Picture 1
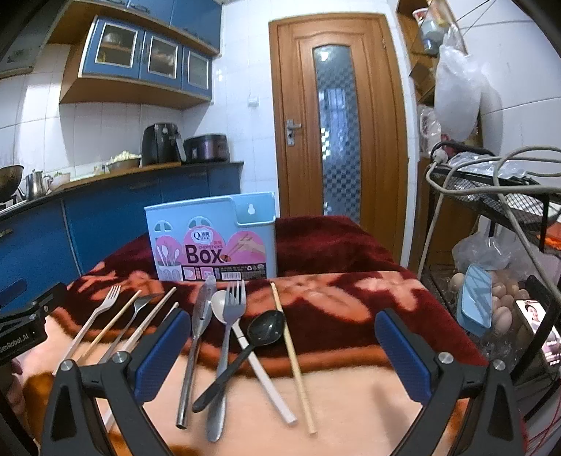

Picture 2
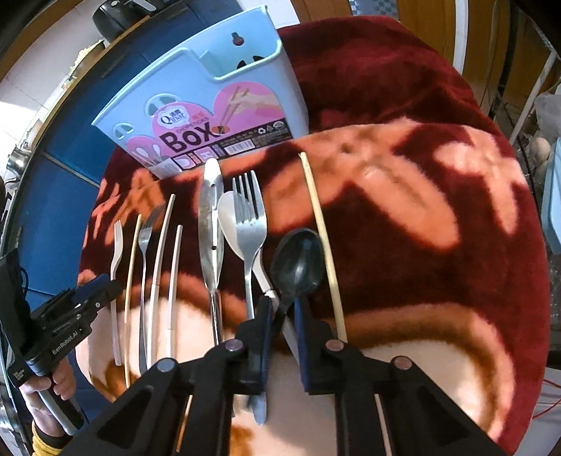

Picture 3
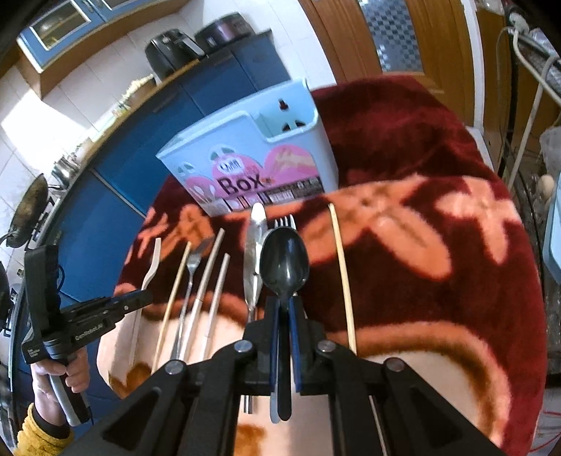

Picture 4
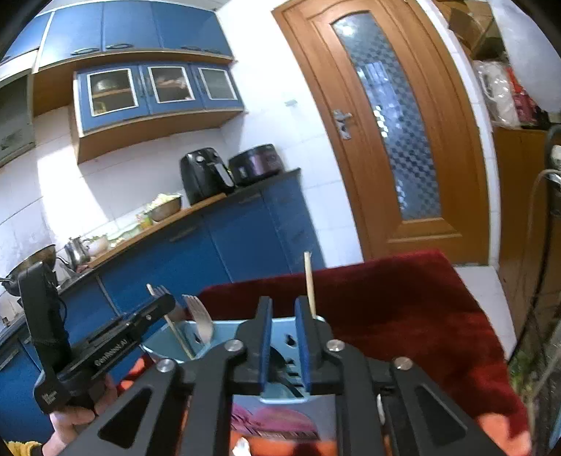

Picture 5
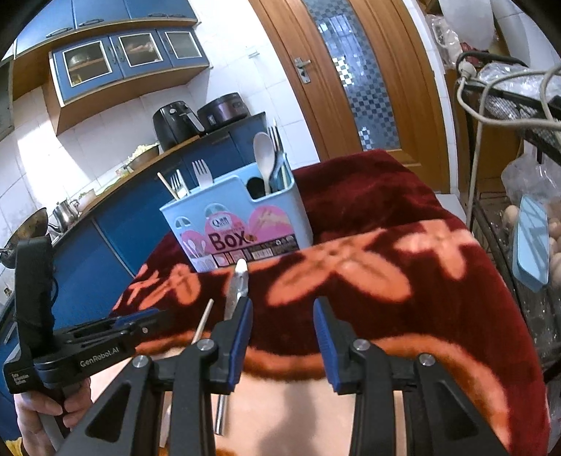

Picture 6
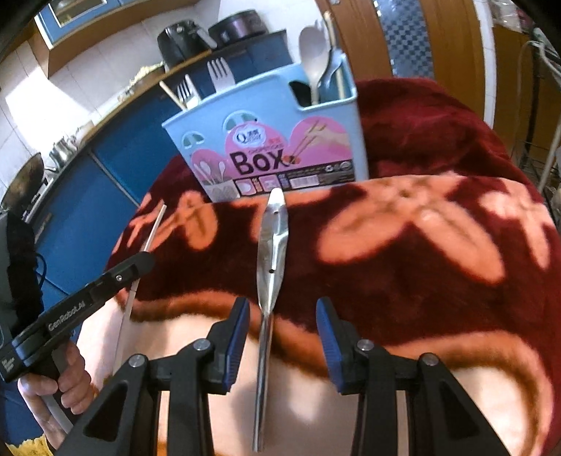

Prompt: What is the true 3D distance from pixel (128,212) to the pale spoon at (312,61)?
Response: about 67.6 cm

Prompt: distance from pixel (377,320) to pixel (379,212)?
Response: about 8.2 cm

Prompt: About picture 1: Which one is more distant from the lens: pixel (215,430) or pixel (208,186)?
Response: pixel (208,186)

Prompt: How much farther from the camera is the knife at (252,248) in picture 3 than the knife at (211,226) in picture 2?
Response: 5.2 cm

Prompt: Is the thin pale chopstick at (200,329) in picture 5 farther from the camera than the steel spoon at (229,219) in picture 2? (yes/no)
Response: yes

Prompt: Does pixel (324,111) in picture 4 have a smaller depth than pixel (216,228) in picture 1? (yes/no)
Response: no

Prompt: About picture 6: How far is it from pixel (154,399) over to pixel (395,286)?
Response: about 13.6 cm

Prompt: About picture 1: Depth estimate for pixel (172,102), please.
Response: about 129.6 cm

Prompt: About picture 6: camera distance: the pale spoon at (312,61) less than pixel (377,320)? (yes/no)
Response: no

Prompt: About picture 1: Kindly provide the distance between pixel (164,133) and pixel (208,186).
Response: about 41.7 cm

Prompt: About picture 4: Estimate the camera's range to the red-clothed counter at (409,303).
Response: about 25.6 cm

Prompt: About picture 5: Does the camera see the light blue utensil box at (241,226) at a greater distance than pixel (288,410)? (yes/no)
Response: yes

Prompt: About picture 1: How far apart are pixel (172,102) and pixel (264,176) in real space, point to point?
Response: about 90.1 cm

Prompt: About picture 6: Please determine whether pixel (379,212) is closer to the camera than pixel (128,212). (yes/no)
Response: yes

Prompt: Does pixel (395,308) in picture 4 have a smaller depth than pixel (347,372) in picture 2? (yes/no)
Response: no

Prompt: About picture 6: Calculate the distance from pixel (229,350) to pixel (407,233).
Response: about 13.3 cm

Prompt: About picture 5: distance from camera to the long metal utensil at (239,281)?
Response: about 24.7 cm

